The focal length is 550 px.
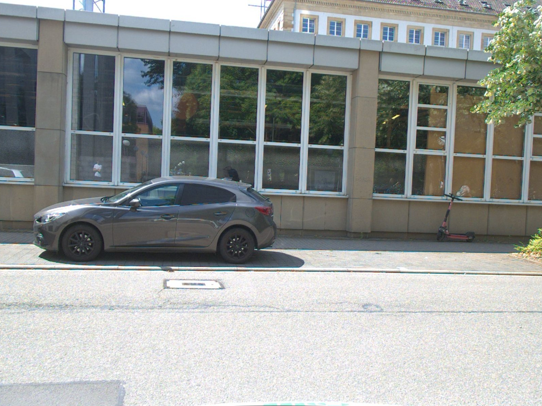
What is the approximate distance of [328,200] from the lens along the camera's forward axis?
14.3 meters

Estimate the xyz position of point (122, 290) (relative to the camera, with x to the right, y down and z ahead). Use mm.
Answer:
(-2005, 1128, 7414)

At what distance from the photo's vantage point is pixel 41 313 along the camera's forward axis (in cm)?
607

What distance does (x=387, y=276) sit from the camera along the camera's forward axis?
938 centimetres

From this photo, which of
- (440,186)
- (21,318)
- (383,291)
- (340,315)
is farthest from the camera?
(440,186)

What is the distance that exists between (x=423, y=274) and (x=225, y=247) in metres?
3.60

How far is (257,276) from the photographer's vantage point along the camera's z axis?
29.0 feet

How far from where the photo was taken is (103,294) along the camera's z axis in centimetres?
700

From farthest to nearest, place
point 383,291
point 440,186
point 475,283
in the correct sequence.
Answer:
point 440,186 → point 475,283 → point 383,291

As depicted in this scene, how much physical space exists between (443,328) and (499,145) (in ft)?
35.0

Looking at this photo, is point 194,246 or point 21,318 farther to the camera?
point 194,246

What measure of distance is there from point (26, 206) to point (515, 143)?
13.0 metres

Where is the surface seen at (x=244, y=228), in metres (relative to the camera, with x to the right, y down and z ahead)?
(-0.48, 0.45, 9.91)

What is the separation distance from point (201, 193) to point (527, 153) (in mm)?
10178

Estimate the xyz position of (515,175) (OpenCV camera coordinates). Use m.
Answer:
(6.92, -0.76, 15.42)

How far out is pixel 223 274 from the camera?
9.05 m

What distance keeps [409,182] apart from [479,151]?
7.51ft

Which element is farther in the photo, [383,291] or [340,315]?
[383,291]

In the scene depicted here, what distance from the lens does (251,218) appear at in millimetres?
9830

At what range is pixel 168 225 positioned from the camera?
962cm

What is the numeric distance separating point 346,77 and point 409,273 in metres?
6.60

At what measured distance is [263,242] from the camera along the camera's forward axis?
9.97 meters

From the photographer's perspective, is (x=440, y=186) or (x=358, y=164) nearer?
(x=358, y=164)
